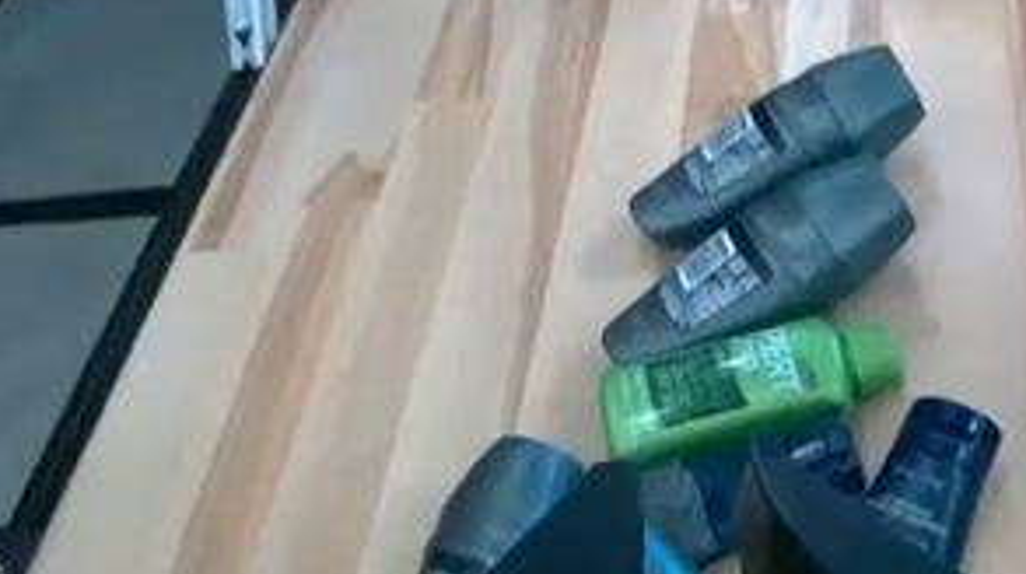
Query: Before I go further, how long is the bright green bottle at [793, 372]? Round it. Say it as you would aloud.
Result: Ten centimetres.
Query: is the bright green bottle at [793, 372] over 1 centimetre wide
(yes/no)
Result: Yes.
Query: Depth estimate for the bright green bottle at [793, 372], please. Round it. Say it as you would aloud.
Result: Thirty-six centimetres.
